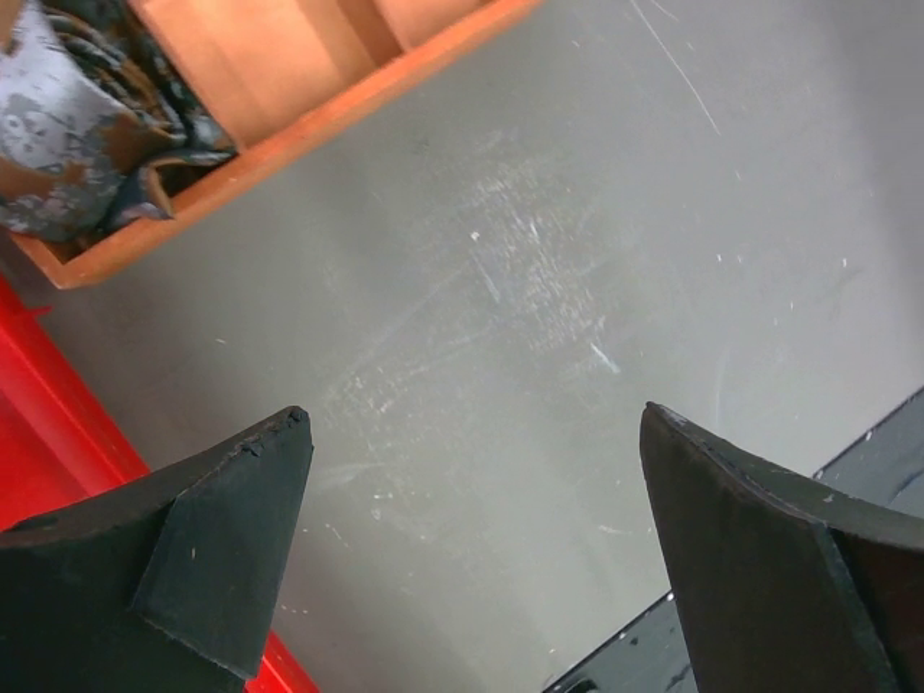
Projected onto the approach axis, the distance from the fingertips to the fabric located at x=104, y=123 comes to 10 cm.
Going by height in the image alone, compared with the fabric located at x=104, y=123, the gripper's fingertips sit lower.
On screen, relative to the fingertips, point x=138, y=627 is lower.
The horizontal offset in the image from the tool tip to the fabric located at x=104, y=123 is 13 cm to the left.
